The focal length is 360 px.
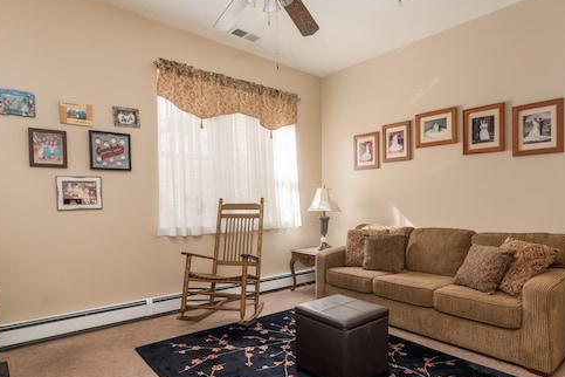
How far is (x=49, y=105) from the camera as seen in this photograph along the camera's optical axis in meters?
3.01

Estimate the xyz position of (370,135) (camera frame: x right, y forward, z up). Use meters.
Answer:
(1.07, 4.34, 0.64)

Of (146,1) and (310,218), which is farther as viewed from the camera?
(310,218)

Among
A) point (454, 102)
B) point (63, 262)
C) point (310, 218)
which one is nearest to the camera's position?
point (63, 262)

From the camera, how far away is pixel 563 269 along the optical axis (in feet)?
8.49

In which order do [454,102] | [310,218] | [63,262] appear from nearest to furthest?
[63,262] → [454,102] → [310,218]

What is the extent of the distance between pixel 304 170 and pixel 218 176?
136 centimetres

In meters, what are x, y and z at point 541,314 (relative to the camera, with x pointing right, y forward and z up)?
(1.63, 2.18, -0.79)

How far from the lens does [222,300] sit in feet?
12.3

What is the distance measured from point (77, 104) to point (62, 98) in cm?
11

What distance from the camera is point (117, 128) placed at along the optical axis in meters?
3.35

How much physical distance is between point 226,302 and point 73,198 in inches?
66.8

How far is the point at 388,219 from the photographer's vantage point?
13.6ft

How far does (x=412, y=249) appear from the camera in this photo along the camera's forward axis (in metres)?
3.48

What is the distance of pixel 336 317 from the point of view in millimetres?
2069

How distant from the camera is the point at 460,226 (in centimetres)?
348

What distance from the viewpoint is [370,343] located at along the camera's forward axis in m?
2.11

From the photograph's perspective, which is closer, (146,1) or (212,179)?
(146,1)

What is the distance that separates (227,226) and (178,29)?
2.07 metres

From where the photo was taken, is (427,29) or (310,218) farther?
(310,218)

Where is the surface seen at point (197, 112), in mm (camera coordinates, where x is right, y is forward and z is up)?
(-886, 3794, 780)

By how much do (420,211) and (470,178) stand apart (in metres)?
0.62

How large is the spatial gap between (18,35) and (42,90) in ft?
1.40
